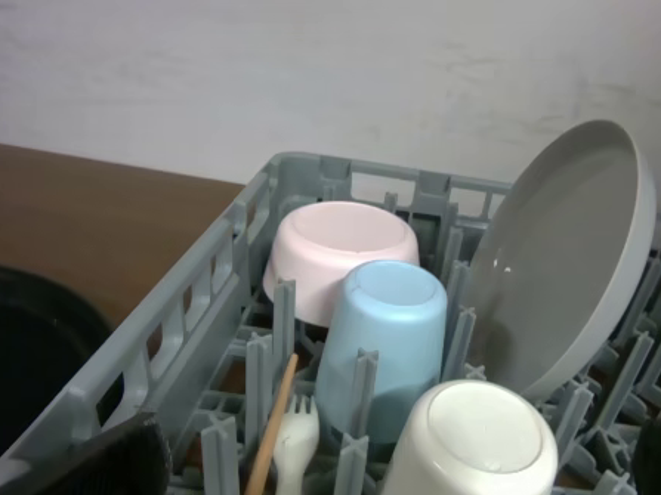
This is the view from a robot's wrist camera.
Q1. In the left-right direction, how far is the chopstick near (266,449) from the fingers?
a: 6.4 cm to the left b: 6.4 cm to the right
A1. a

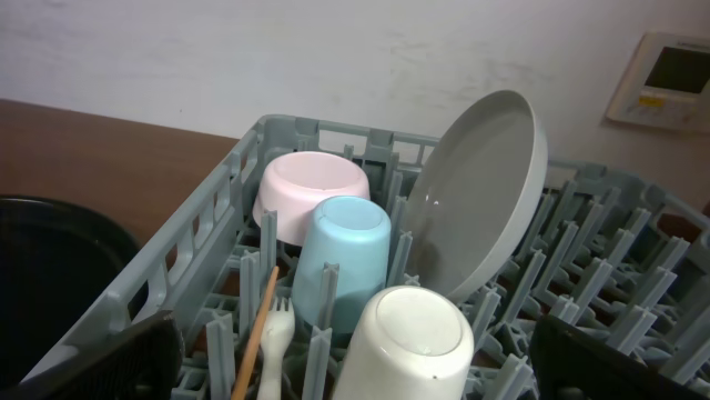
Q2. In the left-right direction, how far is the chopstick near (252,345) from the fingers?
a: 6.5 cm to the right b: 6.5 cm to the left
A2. b

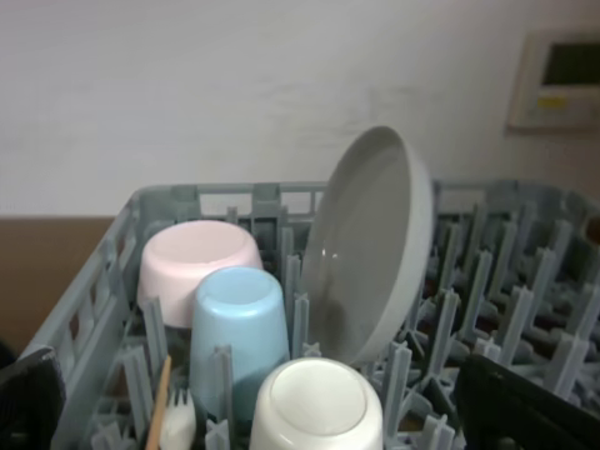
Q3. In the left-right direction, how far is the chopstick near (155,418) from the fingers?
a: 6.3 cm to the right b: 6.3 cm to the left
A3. b

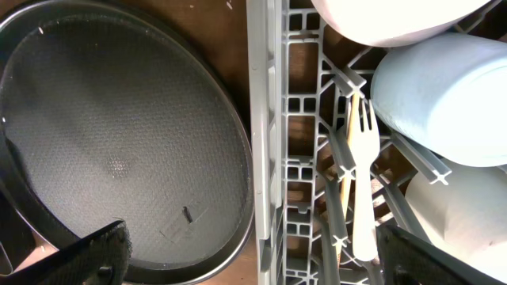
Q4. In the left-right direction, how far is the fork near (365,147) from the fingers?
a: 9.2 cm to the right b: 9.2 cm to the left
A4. a

